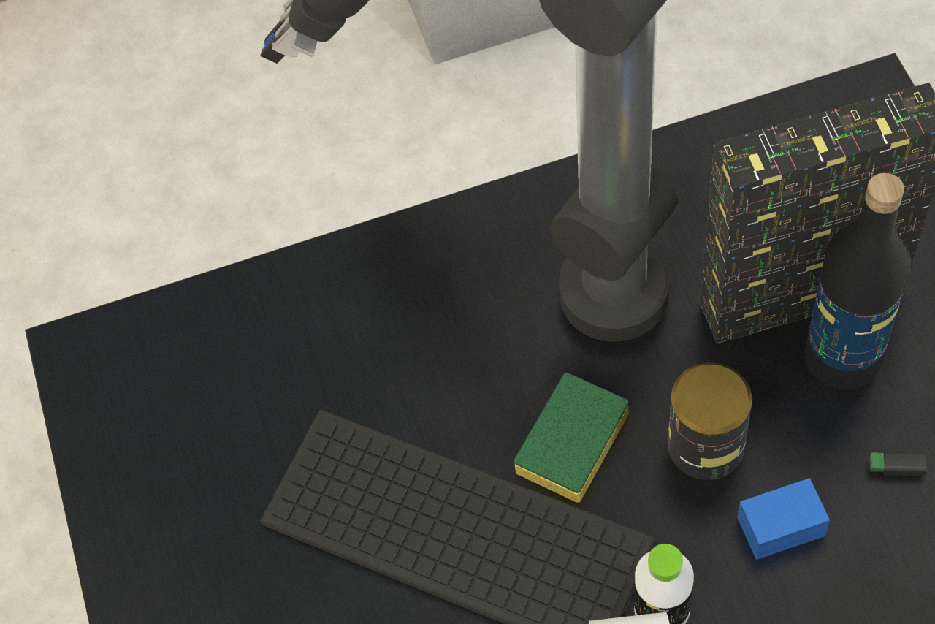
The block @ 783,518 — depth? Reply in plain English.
The estimated depth of the block @ 783,518 from the camera is 1.52 m.

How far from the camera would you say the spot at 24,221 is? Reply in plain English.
In camera coordinates, the spot at 24,221 has a depth of 2.84 m.

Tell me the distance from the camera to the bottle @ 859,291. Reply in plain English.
The camera sees the bottle @ 859,291 at a depth of 1.47 m.

